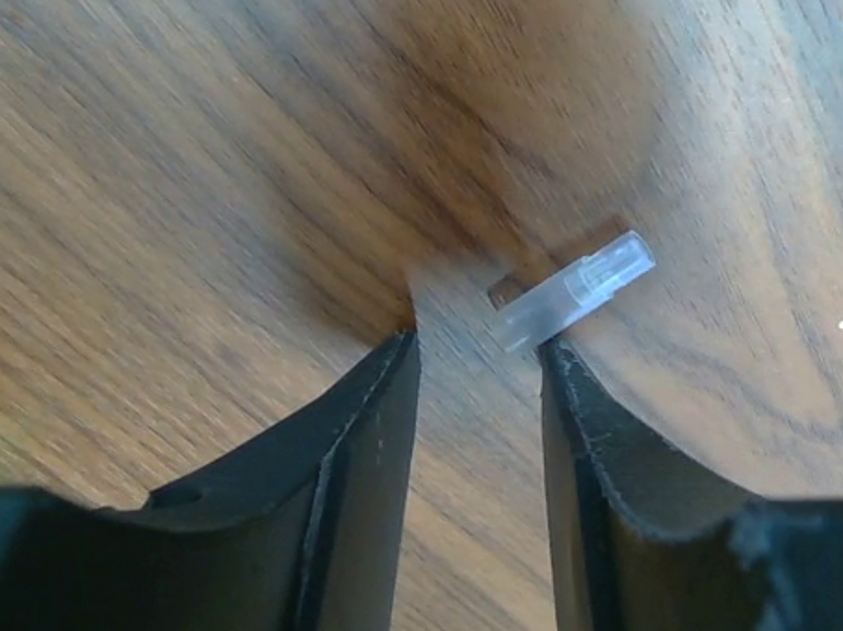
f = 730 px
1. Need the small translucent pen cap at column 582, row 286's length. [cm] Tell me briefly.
About 3.6cm, I think.
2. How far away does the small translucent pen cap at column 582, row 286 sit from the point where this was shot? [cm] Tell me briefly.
14.3cm, roughly.
